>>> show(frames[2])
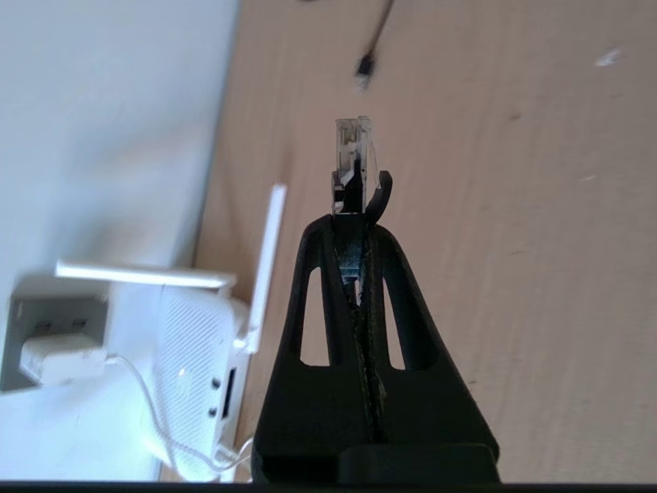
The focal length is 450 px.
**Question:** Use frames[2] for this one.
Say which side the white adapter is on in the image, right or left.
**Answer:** left

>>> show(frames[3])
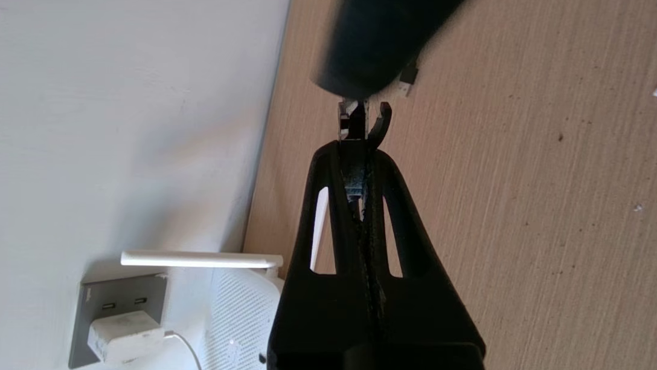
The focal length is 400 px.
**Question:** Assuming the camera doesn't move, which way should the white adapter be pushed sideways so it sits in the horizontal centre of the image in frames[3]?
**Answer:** right

